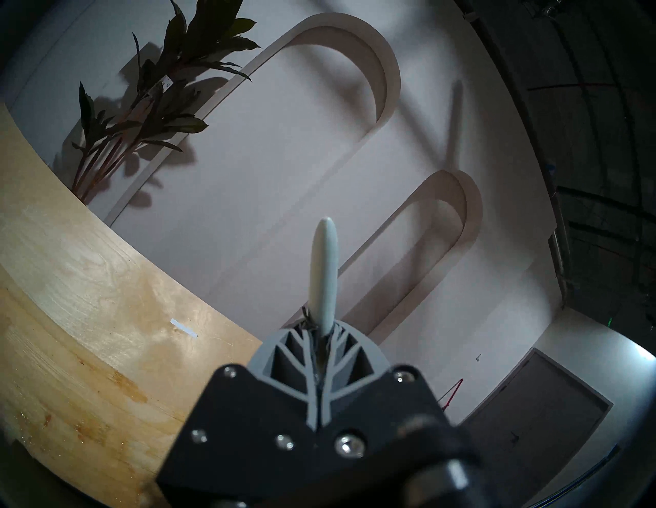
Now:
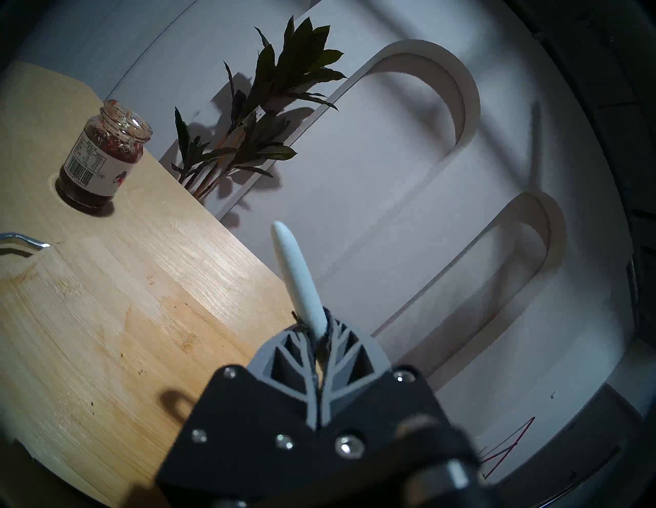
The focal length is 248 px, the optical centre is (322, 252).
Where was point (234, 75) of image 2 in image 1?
[143, 45]
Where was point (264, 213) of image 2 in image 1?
[178, 192]
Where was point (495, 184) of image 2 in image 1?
[412, 162]
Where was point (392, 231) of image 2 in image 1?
[313, 209]
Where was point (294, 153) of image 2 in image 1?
[205, 125]
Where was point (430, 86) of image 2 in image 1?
[352, 61]
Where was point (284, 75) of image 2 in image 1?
[193, 44]
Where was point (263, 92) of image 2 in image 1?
[171, 61]
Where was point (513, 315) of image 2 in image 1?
[431, 285]
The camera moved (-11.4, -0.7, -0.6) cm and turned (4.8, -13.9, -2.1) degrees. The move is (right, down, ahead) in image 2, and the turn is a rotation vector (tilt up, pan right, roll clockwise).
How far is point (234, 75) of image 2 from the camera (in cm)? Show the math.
In image 1: (143, 45)
Lens distortion: too large to triangulate
Depth by eye ≈ 135.2 cm
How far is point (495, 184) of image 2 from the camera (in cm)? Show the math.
In image 1: (412, 162)
Lens distortion: too large to triangulate
Depth by eye ≈ 154.1 cm
